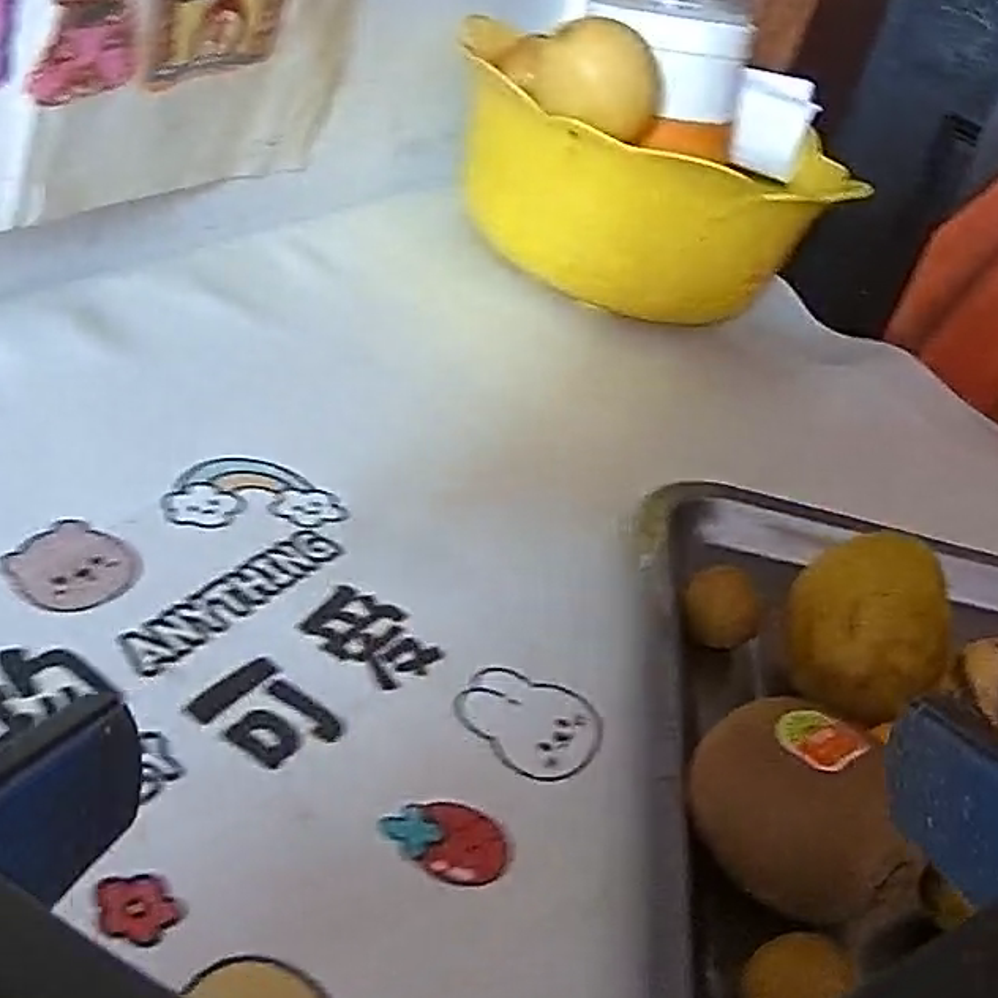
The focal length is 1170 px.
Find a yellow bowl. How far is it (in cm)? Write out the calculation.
Position in the image: (656, 236)
Endpoints: (464, 162), (795, 246)
Apparent size = √((795 − 464)² + (246 − 162)²) = 341 px
Real size ≈ 16.6 cm
Distance from the camera = focal length × real size ÷ apparent size = 1170 × 16.6 ÷ 341 = 57.0 cm
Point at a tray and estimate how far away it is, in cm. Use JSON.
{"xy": [700, 521], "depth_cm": 42.3}
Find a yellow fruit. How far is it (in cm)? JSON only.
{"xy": [866, 621], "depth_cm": 33.1}
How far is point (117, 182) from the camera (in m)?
0.421
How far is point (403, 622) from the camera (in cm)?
33.4
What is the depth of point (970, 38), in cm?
78.9
